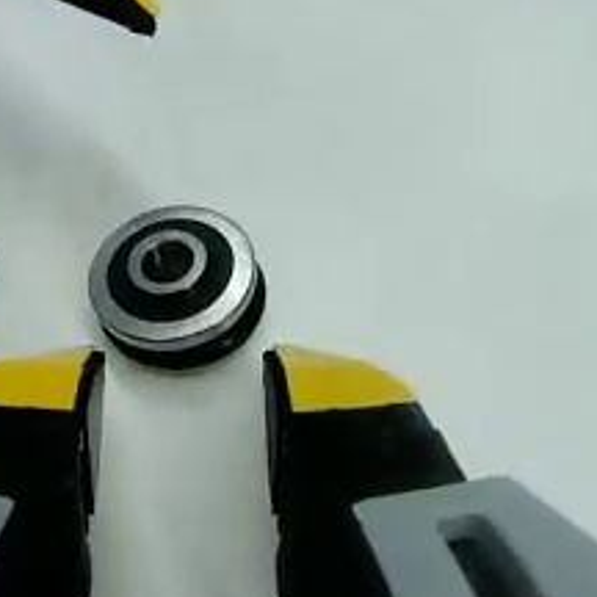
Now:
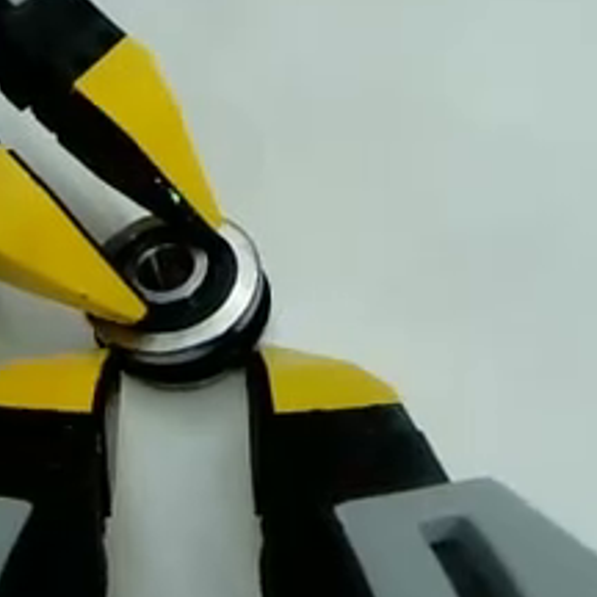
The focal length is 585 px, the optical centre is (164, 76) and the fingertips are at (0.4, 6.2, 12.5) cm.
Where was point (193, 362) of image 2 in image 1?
[191, 350]
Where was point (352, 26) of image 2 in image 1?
[349, 26]
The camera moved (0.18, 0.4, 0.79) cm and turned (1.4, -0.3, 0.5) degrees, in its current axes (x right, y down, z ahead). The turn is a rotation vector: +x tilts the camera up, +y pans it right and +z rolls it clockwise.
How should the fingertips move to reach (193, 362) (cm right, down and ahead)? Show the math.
Same point in image 1: (191, 350)
Lens distortion: too large to triangulate
Depth ≈ 11.6 cm
Right of the camera ≈ 0.6 cm
Down from the camera ≈ 6.2 cm
Offset = (right, down, depth) - fingertips = (0.6, 6.2, 11.6) - (0.4, 6.2, 12.5) = (0.2, 0.0, -0.9) cm
Would closing now pinch that exact spot? yes
